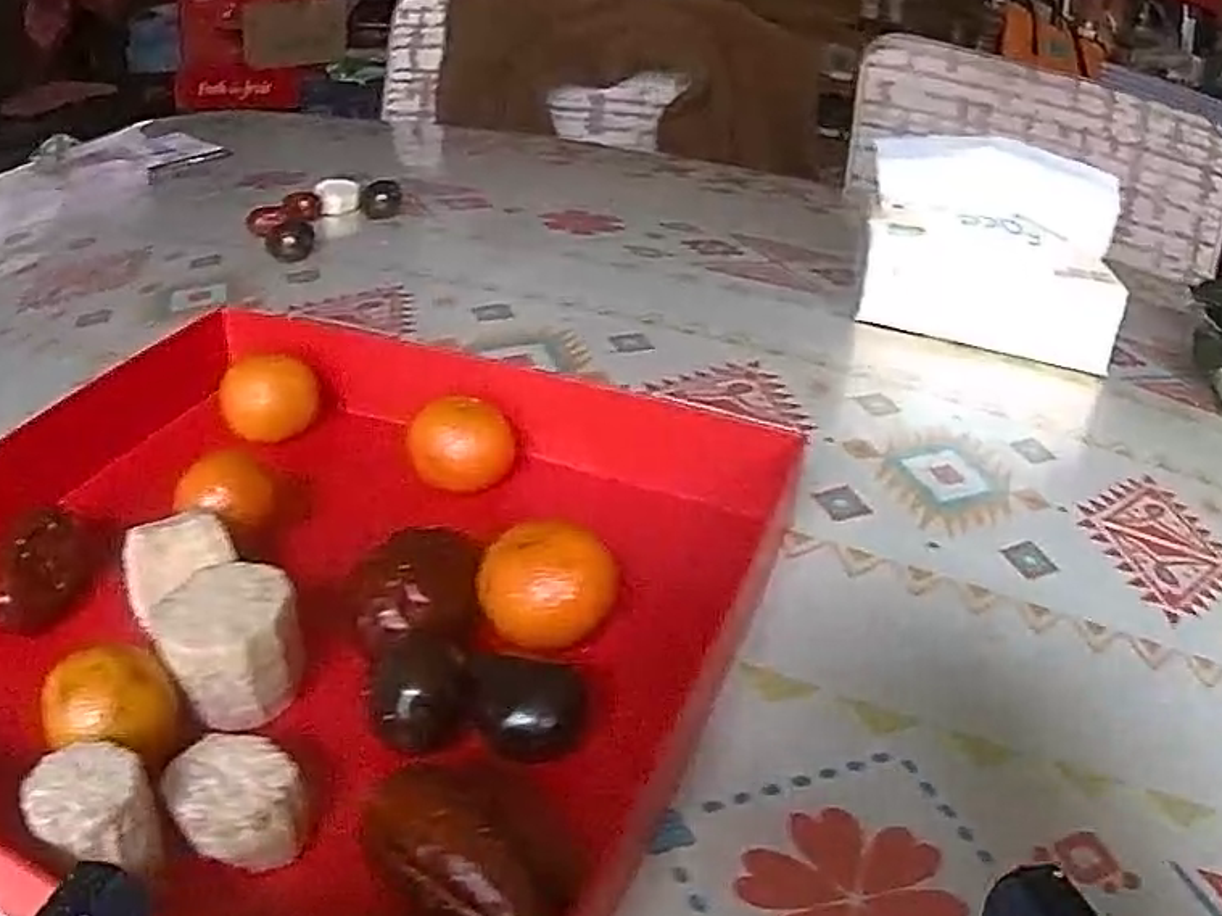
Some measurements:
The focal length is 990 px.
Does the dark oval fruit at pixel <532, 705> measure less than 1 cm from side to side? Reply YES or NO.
NO
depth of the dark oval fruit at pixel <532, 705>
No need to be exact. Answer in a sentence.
The dark oval fruit at pixel <532, 705> sits about 22 cm away.
